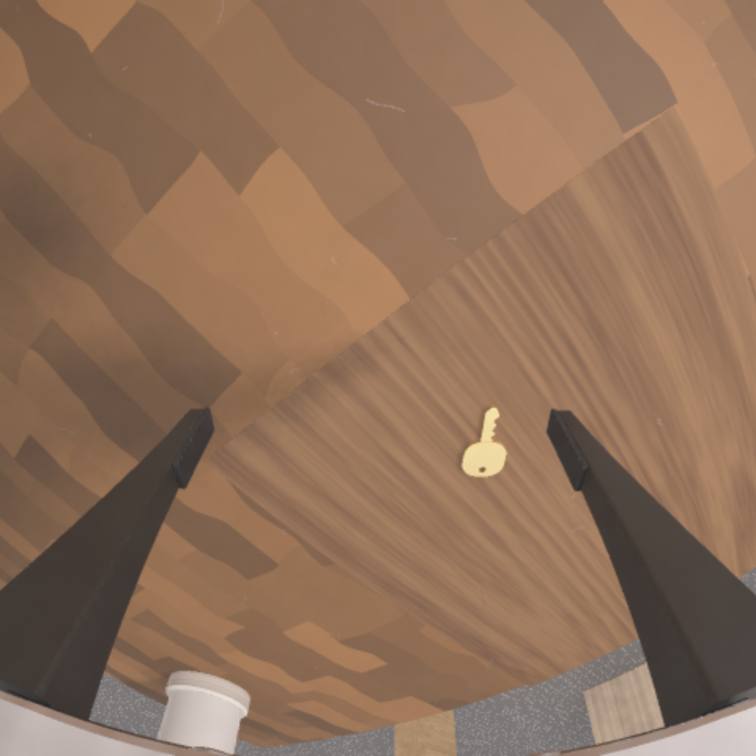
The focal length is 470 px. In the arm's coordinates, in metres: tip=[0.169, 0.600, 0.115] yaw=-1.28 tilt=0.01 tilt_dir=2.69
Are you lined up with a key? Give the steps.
Key: at (484, 449)
Where the gripper would land: (381, 311)
Error right in the image ≈ 0.052 m
Error up in the image ≈ -0.073 m
Image right, in the arm's axes = (cos(yaw), sin(yaw)) = (cos(-1.28), sin(-1.28)) = (0.287, -0.958)
Image up, in the arm's axes = (-sin(yaw), cos(yaw)) = (0.958, 0.287)
Move = error right × image right + error up × image up = 0.052 × (0.287, -0.958) + (-0.073) × (0.958, 0.287) = (-0.055, -0.071) m
New position = tip + move = (0.169, 0.600) + (-0.055, -0.071) = (0.114, 0.529) m
Length of the move = √((-0.055)² + (-0.071)²) = 0.090 m
Lined up (within 0.02 m)? 0.090 ≥ 0.02, so no
